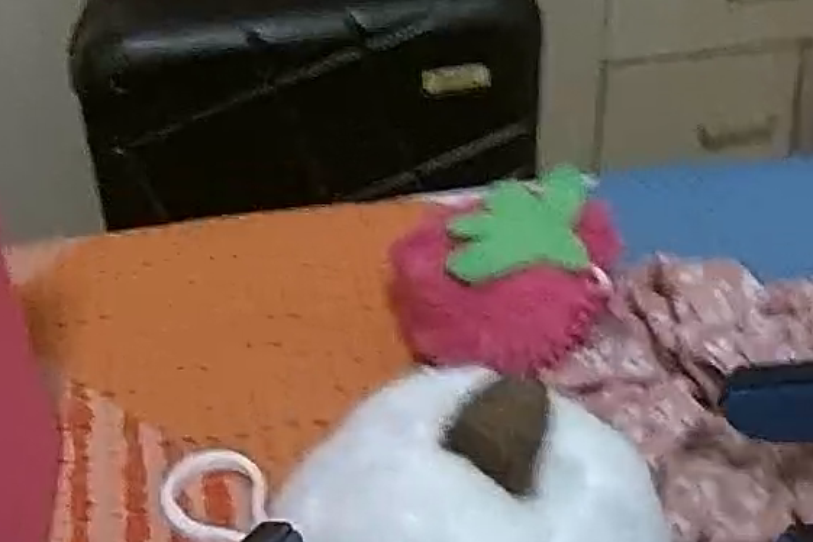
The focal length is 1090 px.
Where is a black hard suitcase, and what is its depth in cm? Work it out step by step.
Pixel: (360, 67)
Edge pixels: (77, 93), (539, 39)
Span in pixels = sqrt((539 - 77)^2 + (93 - 39)^2) = 465 px
Real span ≈ 34.0 cm
Depth = focal length * real span / span in pixels = 1090 * 34.0 / 465 = 79.7 cm
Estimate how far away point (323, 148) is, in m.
0.78
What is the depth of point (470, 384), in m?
0.18
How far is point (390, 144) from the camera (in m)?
0.79
